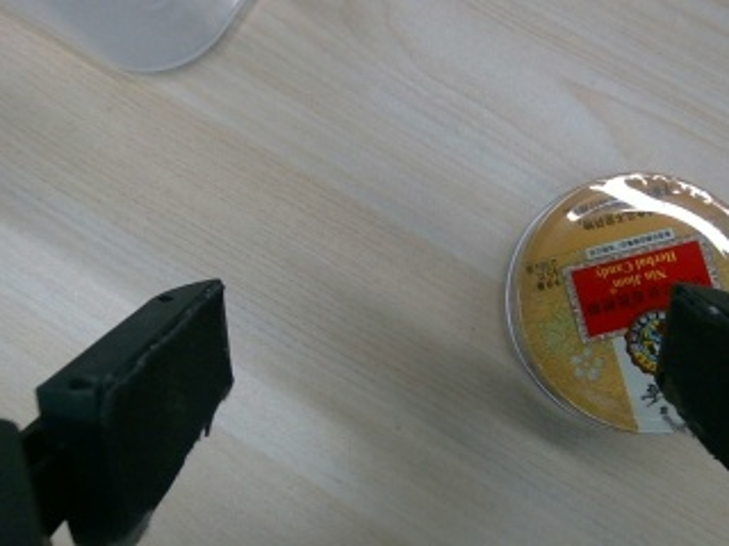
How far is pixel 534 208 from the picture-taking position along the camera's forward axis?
15.4 centimetres

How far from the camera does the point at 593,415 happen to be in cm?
12.3

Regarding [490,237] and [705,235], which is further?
[490,237]

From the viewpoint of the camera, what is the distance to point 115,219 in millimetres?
162

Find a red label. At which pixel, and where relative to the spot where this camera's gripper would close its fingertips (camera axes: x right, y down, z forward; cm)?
(632,292), offset (5.4, -0.1, 1.4)

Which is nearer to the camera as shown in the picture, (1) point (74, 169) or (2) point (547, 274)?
(2) point (547, 274)

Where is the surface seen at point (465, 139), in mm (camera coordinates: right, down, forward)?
(33, -43, 158)

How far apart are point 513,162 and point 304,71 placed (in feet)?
0.245

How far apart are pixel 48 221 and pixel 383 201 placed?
0.107m

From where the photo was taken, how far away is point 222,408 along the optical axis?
15.2cm

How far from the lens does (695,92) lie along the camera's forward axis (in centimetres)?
15.5

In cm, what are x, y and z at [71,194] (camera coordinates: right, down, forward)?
(-9.3, -2.5, 16.5)

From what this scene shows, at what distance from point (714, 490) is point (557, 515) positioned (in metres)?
0.048

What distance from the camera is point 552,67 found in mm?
159

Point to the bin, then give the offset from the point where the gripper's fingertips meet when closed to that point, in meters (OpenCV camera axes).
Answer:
(151, 28), offset (-0.088, -0.088, 0.059)

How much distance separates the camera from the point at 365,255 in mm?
155

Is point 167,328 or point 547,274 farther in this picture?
point 547,274

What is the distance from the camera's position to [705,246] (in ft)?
0.413

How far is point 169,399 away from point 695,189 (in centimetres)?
13.6
